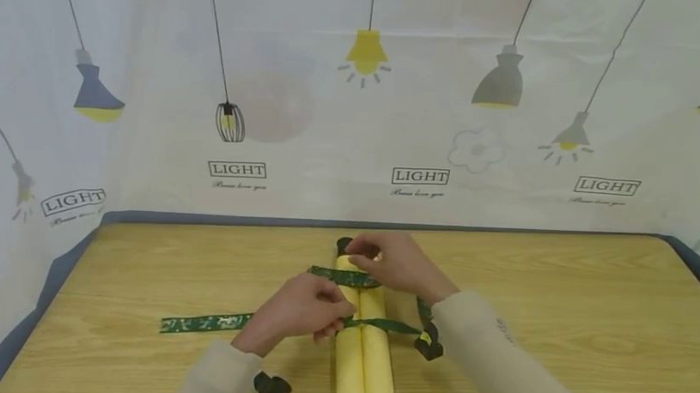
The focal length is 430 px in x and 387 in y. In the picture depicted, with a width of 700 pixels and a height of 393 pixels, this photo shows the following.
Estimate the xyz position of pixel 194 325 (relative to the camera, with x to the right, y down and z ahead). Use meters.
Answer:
(-0.222, 0.204, 0.595)

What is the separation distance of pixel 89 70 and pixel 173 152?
0.17 metres

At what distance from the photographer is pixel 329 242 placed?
737 mm

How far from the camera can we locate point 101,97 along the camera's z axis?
550 mm

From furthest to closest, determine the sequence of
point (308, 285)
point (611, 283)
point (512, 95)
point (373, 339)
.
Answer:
point (611, 283) > point (512, 95) > point (373, 339) > point (308, 285)

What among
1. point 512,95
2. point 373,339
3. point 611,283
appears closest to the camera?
point 373,339

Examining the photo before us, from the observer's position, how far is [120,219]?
2.448 ft

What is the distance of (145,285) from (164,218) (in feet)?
0.52

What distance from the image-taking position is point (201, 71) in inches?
22.72

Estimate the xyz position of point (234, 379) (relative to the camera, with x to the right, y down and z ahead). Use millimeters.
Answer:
(-107, 189, 386)

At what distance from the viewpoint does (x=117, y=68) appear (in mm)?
541

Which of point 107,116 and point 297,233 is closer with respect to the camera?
point 107,116

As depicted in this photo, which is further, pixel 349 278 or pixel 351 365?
pixel 349 278

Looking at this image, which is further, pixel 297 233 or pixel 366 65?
pixel 297 233

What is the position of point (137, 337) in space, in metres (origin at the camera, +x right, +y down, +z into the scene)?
(-0.297, 0.218, 0.577)

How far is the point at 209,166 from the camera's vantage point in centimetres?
67.9

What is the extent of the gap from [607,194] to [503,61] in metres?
0.32

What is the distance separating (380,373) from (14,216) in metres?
0.50

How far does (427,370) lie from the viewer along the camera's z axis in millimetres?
560

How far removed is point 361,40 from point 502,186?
34.8cm

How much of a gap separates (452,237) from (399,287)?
27.1 cm

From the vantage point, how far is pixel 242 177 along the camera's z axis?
692mm

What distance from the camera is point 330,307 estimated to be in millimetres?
480
